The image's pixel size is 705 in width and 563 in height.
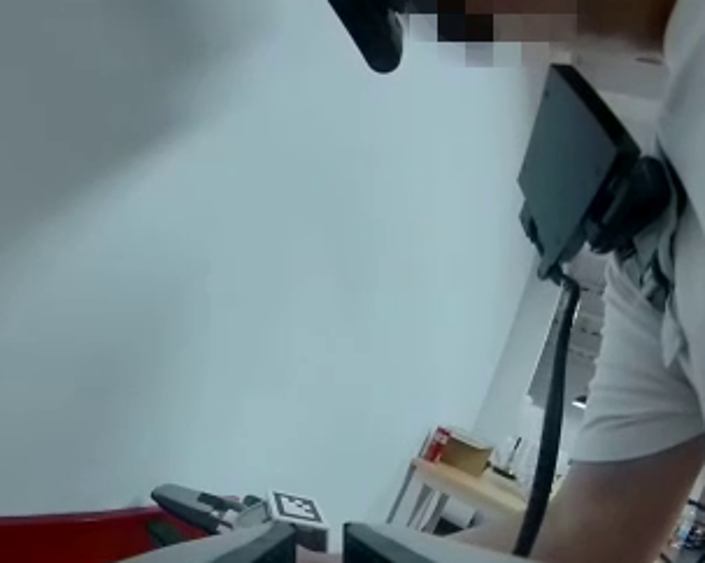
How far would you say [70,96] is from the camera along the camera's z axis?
0.728ft

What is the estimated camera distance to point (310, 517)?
0.321 m

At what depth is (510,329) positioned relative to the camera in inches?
70.72

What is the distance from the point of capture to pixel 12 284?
8.01 inches

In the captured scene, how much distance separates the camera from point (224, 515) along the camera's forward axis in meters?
0.298

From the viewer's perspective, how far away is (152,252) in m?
0.303

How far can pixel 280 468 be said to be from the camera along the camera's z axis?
0.509m

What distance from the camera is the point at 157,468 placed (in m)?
0.321

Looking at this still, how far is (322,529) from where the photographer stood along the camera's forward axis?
0.307 m
